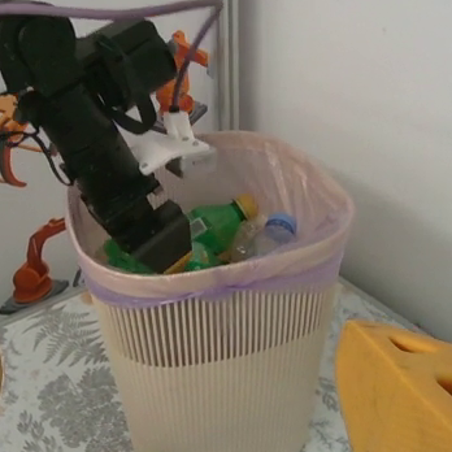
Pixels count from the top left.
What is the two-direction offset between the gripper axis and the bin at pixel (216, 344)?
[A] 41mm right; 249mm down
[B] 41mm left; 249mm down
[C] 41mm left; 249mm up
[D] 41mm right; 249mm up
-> [A] 41mm right; 249mm down
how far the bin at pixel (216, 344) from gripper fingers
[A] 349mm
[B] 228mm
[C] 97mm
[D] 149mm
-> [A] 349mm
